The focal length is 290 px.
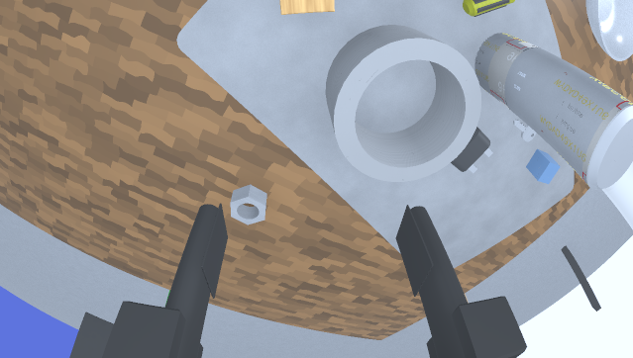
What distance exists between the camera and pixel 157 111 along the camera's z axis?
20.4 centimetres

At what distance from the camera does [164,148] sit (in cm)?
22.7

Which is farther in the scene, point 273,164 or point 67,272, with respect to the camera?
point 67,272

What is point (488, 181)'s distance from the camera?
0.28 meters

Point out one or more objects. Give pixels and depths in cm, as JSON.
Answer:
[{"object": "key", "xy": [525, 130], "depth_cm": 23.3}, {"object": "nut", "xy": [247, 211], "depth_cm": 27.0}, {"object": "can", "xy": [563, 107], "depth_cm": 11.2}, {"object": "charger", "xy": [473, 152], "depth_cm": 22.7}]

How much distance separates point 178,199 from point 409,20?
258 mm

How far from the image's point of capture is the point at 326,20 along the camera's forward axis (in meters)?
0.17

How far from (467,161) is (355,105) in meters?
0.13

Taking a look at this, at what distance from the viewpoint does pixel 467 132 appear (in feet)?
0.59

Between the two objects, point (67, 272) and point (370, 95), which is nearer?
point (370, 95)

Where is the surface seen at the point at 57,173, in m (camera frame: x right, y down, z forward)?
(-0.287, -0.006, 0.230)

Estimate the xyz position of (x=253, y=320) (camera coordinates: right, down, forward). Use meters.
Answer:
(-0.480, 1.116, 2.031)

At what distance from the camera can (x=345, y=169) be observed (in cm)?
25.3

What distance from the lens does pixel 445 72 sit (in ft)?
0.57

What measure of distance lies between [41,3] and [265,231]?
0.32m

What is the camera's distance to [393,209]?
289 mm

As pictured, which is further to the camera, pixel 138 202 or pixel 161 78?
pixel 138 202

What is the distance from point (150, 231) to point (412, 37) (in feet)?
1.06
